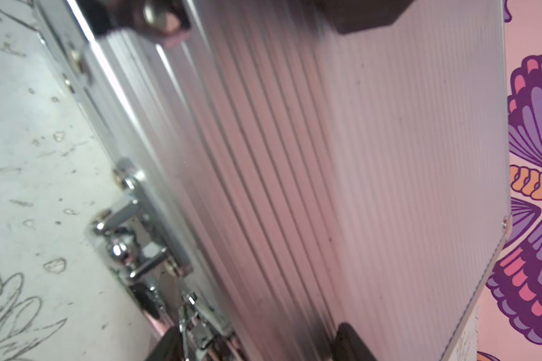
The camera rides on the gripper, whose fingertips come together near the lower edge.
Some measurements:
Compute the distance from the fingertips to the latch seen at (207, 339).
1.8 centimetres.

